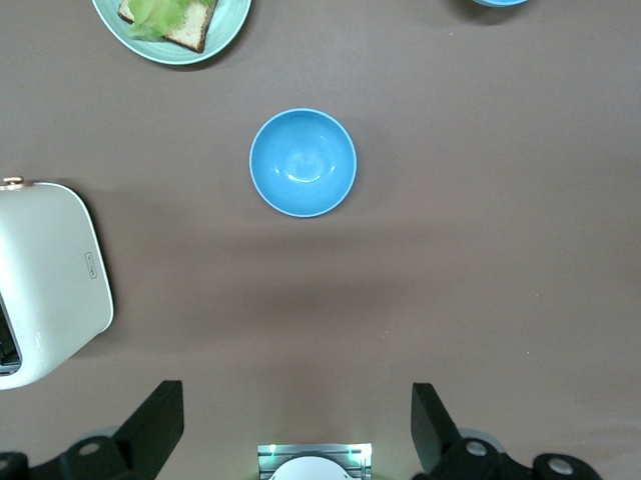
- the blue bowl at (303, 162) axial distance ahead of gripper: 37.7 cm
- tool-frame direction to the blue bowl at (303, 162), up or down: up
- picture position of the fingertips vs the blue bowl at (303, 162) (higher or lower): lower
